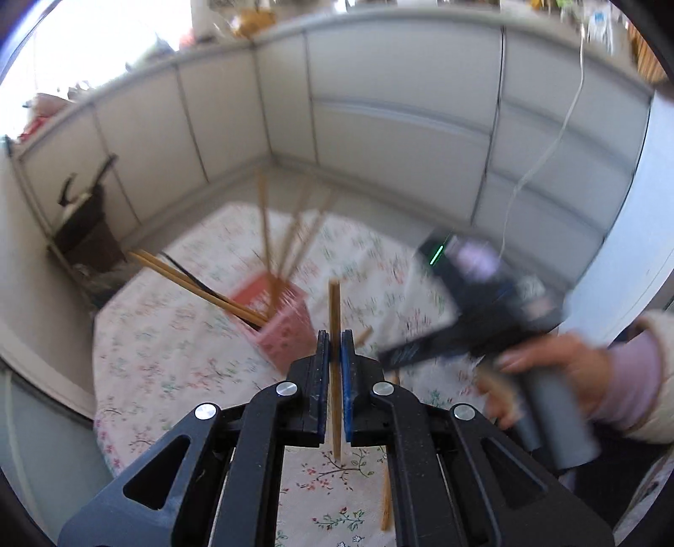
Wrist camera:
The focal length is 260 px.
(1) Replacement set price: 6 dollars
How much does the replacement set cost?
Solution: The replacement set costs 6 dollars.
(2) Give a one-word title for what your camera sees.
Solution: Gripping
(3) Determine whether the point at (242, 65) is positioned at a distance of less than 20 inches from the camera. (Y/N)
Solution: N
(4) Find the distance between the pink holder at (278, 324) and the camera.
Solution: 10.0 inches
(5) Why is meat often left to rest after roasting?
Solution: So it keeps its juices
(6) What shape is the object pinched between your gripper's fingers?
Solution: Long, thin and straight
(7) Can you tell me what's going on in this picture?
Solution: Your gripper is holding a thin wooden stick upright over a table with a floral cover, near a pink container of more sticks, while a person's hand holds a dark handheld device on the right.
(8) Estimate how far from the lens the point at (444, 447) is.
Solution: 2.5 inches
